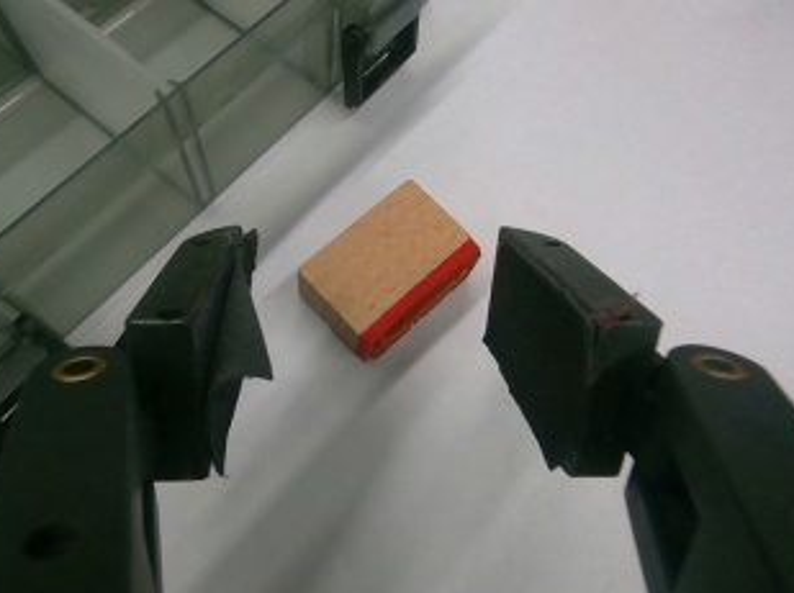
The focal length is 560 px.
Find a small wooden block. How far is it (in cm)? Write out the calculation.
Pixel: (381, 275)
Edges: (349, 226), (426, 310)
Span in pixels = sqrt((426 - 349)^2 + (310 - 226)^2) = 114 px
Real span ≈ 2.5 cm
Distance from the camera = focal length * real span / span in pixels = 560 * 2.5 / 114 = 12.3 cm
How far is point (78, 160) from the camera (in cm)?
14.2
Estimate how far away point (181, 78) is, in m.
0.15
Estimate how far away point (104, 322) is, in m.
0.13
